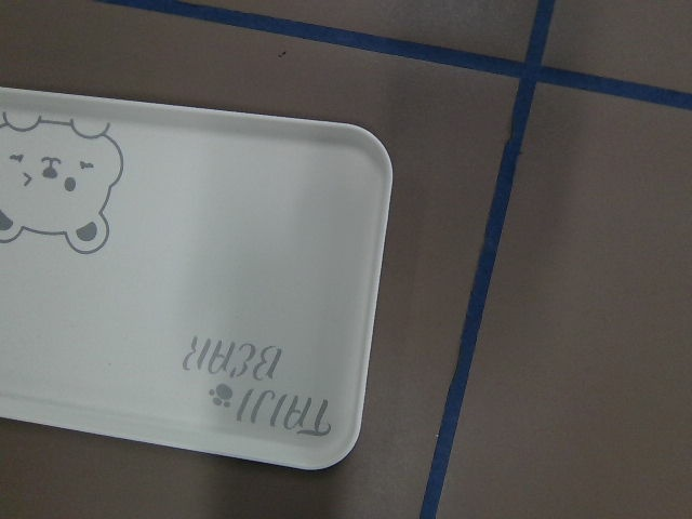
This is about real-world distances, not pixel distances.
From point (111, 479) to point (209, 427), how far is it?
0.080 m

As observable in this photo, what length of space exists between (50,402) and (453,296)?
0.284 metres

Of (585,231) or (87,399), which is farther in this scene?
(87,399)

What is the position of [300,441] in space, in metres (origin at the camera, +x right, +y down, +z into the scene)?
(-0.031, 0.122, 0.331)

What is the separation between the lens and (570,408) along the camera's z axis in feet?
1.046

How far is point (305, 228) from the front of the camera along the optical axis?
12.92 inches

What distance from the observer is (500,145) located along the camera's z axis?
0.319 metres

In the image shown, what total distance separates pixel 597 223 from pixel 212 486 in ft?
1.004

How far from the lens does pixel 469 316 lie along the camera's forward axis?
1.057 ft

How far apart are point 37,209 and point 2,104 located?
76 millimetres

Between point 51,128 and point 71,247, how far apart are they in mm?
83

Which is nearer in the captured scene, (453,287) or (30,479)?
(453,287)

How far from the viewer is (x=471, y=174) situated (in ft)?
1.051

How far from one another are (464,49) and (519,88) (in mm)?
43

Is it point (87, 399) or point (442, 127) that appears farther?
point (87, 399)

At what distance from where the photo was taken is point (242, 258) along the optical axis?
333 mm

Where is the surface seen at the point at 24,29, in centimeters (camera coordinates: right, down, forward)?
(-22.4, -15.8, 34.4)

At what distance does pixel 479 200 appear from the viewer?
1.051ft

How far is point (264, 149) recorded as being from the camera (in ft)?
1.081

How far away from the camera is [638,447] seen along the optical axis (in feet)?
1.036

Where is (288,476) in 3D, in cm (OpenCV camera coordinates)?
(-4.0, 14.6, 33.4)
